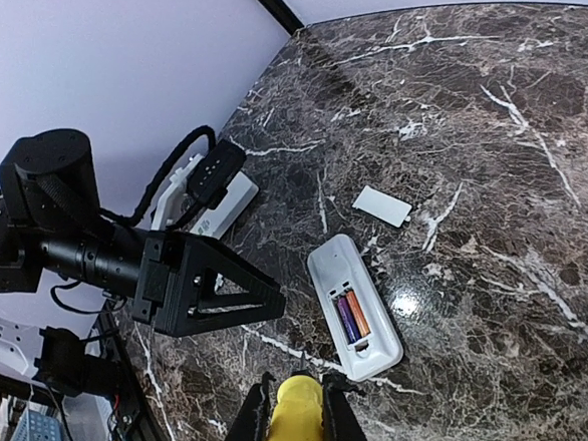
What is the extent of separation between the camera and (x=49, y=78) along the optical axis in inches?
17.77

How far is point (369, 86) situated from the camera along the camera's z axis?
419 millimetres

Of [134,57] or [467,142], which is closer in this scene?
[467,142]

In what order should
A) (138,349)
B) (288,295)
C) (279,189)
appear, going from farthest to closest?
(138,349), (279,189), (288,295)

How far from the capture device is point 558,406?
0.501 feet

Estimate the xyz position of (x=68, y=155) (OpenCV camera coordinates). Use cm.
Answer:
(-14.7, -4.3, 18.9)

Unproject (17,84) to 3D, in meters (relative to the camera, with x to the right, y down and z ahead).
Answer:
(-0.465, -0.230, 0.418)

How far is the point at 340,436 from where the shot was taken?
6.4 centimetres

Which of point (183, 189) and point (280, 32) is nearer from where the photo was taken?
point (183, 189)

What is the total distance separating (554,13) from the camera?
0.275 m

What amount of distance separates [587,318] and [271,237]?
0.327m

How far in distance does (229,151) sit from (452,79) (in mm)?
264

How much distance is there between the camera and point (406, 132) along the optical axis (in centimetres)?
34.4

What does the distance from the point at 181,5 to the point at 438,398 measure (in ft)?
2.365

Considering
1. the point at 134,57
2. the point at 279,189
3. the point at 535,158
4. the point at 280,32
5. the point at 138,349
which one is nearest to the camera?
the point at 535,158

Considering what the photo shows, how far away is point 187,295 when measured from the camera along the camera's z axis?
0.685ft

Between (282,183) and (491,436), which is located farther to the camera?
(282,183)

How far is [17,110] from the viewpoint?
1.415 feet

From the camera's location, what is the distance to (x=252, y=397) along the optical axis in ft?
0.262

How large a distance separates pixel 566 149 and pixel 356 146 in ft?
0.741

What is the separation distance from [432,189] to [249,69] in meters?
0.529

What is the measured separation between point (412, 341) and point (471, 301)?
5.4 centimetres

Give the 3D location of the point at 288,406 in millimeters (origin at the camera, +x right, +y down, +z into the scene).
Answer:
(-1, 47, 78)
